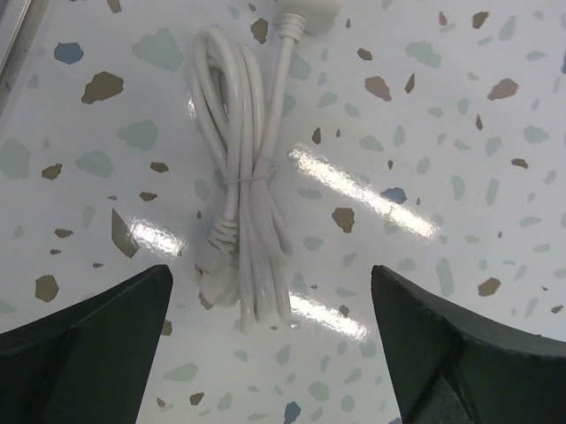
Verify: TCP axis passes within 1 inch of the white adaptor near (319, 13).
no

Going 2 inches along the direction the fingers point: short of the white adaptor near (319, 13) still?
yes

